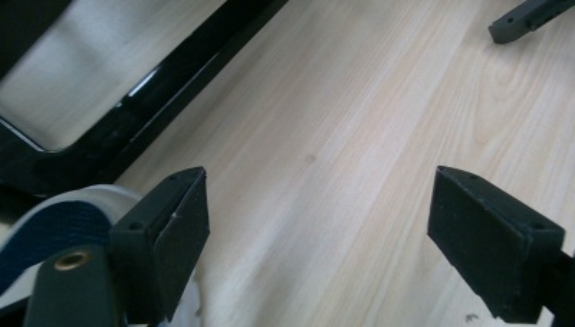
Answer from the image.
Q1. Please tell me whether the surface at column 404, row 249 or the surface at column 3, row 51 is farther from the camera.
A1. Measured from the camera, the farther of the surface at column 404, row 249 and the surface at column 3, row 51 is the surface at column 404, row 249.

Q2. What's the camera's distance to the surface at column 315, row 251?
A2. In camera coordinates, the surface at column 315, row 251 has a depth of 0.159 m.

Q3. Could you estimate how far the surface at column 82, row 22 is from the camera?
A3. The camera is separated from the surface at column 82, row 22 by 0.228 m.

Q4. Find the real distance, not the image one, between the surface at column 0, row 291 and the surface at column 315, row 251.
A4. The surface at column 315, row 251 lies at a distance from the surface at column 0, row 291 of about 0.128 m.

